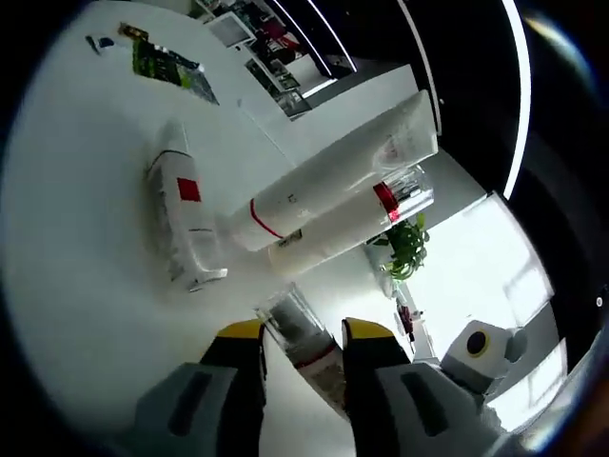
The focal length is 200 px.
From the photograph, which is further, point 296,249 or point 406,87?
point 406,87

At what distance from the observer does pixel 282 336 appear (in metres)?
0.100

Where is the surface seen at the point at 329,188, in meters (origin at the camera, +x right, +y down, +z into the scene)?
(0.015, -0.027, 0.135)

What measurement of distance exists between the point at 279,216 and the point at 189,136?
12.7 cm

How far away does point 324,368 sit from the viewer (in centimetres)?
9.4

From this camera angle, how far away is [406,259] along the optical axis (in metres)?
0.874

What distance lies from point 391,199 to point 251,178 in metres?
0.170

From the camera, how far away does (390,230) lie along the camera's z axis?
3.017 ft

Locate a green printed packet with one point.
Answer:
(171, 67)

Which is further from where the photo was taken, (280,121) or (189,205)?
(280,121)

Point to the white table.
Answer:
[86,286]

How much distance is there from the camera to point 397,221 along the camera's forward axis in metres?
0.171

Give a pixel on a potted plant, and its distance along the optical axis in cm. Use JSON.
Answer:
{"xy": [409, 248], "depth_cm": 87.2}

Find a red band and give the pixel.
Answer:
[386, 201]

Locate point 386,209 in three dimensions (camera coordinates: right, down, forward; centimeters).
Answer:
(6.6, -1.5, 15.8)

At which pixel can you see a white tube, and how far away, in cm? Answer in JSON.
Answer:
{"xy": [333, 176], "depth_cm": 12.8}

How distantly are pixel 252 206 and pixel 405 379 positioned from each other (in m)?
0.141

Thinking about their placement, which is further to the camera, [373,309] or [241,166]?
[373,309]

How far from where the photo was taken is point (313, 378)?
0.308 feet

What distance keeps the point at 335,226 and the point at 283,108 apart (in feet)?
6.905

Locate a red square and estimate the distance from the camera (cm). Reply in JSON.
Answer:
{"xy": [189, 190], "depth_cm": 10.0}

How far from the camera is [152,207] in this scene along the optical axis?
97 millimetres

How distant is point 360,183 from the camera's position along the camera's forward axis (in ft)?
0.450
